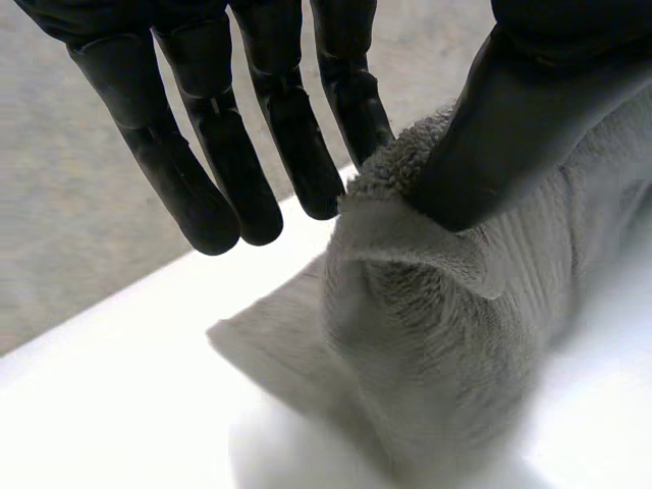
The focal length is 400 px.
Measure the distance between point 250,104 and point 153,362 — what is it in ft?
1.491

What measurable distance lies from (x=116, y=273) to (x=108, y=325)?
146 millimetres

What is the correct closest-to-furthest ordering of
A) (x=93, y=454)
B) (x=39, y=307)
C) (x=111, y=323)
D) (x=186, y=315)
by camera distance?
(x=93, y=454) < (x=186, y=315) < (x=111, y=323) < (x=39, y=307)

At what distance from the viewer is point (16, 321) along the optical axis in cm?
58.4

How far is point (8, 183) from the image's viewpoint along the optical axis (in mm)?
547

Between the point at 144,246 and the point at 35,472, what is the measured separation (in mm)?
398

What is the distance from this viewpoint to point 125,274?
2.074ft

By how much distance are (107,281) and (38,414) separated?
29.0 centimetres

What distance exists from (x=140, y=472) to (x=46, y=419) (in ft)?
0.567

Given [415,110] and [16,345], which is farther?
[415,110]

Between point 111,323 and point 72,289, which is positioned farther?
point 72,289

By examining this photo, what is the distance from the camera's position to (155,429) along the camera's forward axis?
26.7cm

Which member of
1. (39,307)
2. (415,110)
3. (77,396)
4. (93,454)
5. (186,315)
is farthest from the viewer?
(415,110)

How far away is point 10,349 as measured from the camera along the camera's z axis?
0.588 metres

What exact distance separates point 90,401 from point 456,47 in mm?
844

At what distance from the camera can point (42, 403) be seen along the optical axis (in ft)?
1.237

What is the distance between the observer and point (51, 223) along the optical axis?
22.71 inches

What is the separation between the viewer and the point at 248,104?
2.153 ft

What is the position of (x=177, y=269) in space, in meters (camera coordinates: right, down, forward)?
(-0.225, 0.033, 0.602)

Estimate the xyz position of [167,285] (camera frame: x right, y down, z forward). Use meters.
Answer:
(-0.219, 0.052, 0.547)

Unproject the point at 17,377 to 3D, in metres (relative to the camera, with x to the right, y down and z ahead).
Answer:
(-0.371, 0.156, 0.476)

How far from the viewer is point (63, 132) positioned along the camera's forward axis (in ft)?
1.840

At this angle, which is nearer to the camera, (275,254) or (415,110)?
(275,254)
